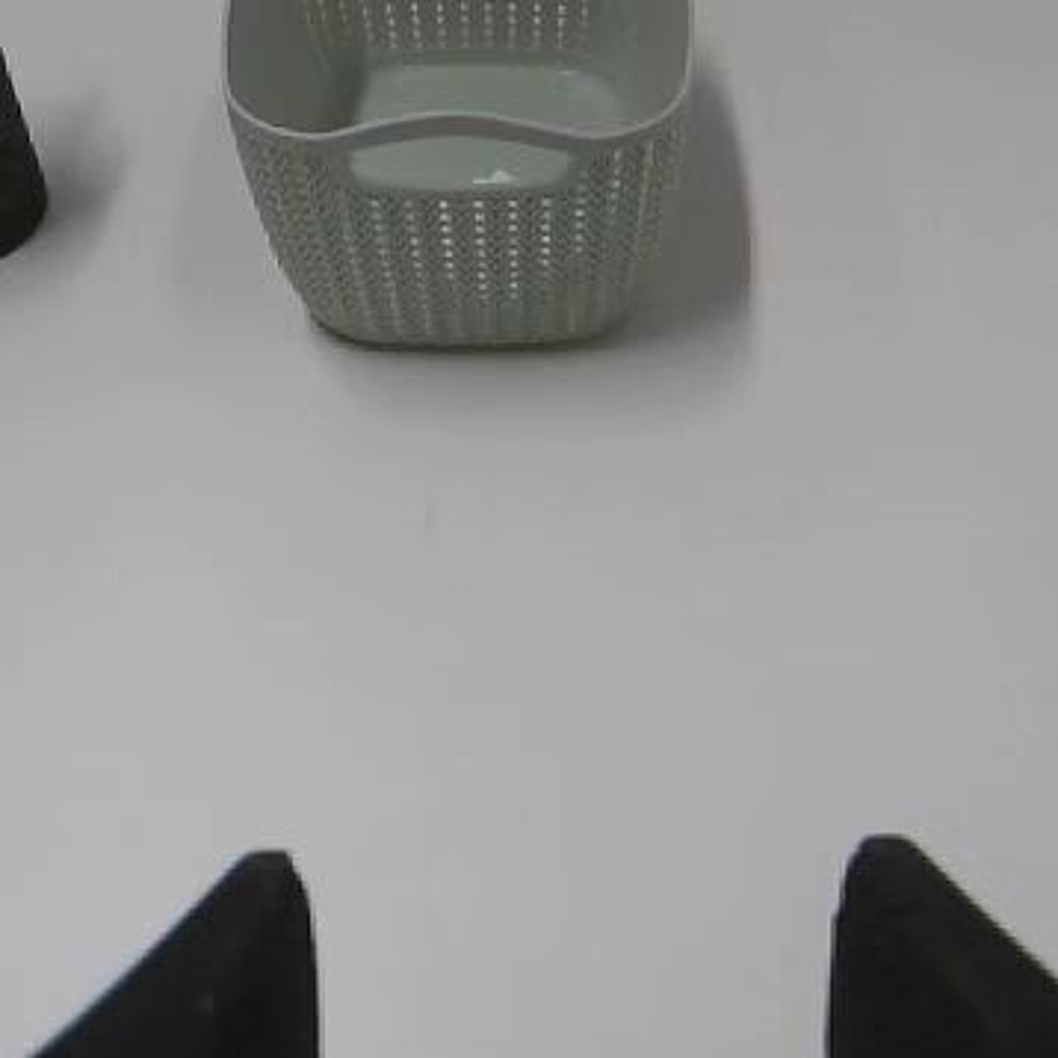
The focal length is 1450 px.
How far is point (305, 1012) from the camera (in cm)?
11.4
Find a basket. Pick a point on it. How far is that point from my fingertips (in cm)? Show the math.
Where the fingertips would meet: pixel (583, 959), depth ~ 12.1 cm
Basket: pixel (450, 214), depth ~ 43.5 cm
Forward = object depth - fingertip depth = 43.5 - 12.1 = 31.4 cm
Right of the fingertips ~ -4.3 cm
Down from the fingertips ~ -15.8 cm
Distance = sqrt(forward**2 + right**2 + down**2) = sqrt(31.4**2 + (-4.3)**2 + (-15.8)**2) = 35.4 cm
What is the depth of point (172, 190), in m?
0.54
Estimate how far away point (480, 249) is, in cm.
44.6
